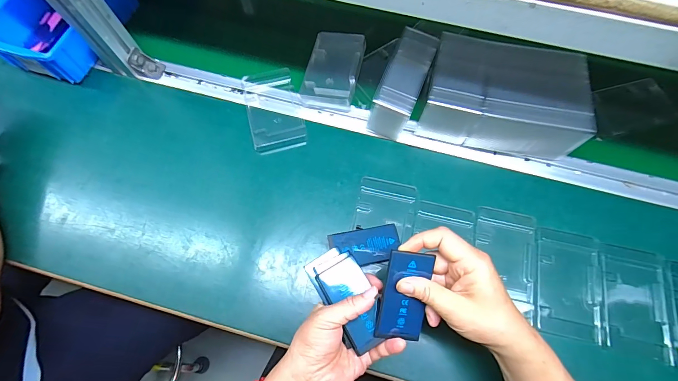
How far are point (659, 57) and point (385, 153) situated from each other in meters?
0.293

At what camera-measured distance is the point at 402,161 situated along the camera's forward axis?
1.526ft

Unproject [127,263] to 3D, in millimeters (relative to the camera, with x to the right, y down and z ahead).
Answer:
(-267, 92, 416)

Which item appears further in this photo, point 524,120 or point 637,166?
point 637,166

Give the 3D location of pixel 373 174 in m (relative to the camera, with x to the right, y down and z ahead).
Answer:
(0.048, -0.022, 0.455)

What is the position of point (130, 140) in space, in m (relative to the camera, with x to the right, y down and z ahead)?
(-0.301, -0.072, 0.475)

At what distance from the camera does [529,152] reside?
462 mm

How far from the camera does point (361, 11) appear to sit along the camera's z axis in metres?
0.741

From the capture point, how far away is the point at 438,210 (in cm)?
43.6

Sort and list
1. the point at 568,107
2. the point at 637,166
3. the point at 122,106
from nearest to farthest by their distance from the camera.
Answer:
the point at 568,107 < the point at 122,106 < the point at 637,166

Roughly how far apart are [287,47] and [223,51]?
0.553 feet

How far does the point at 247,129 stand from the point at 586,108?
450mm

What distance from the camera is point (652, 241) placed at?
429 mm

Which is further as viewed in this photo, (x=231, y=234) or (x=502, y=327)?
(x=231, y=234)

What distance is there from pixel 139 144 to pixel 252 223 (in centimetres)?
20.9

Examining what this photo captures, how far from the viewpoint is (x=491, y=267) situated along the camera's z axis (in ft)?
0.946

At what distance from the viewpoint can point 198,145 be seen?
18.66 inches

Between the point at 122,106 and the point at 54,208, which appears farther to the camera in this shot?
the point at 122,106

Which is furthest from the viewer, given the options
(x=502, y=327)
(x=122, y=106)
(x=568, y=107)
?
(x=122, y=106)

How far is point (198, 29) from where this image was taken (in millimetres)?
757

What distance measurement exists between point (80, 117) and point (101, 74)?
8.3 cm

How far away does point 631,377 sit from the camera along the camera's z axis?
38.4 cm

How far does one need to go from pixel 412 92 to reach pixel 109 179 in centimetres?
42.4
